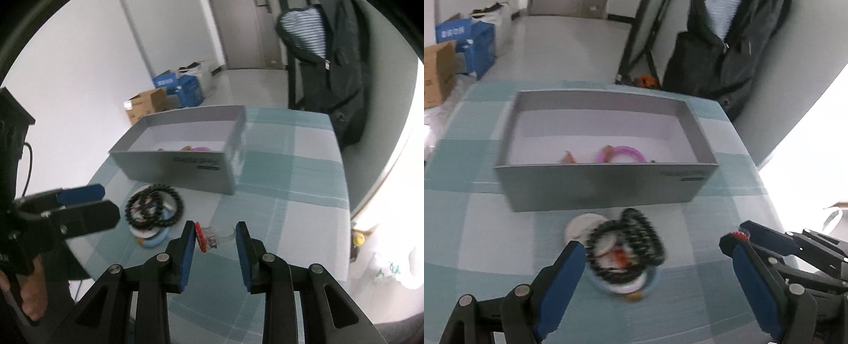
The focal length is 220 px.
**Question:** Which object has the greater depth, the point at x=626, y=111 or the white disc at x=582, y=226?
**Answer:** It would be the point at x=626, y=111.

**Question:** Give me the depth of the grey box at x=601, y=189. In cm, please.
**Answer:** It's 17.4 centimeters away.

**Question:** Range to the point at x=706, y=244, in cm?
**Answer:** 20.0 centimeters from the camera.

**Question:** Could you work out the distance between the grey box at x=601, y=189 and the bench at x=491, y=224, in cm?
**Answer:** That's roughly 10.8 centimeters.

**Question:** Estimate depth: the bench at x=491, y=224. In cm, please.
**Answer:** Roughly 16.0 centimeters from the viewpoint.

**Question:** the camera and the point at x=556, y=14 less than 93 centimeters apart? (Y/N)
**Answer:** N.

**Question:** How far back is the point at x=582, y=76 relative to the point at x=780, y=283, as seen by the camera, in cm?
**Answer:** My estimate is 102.7 centimeters.

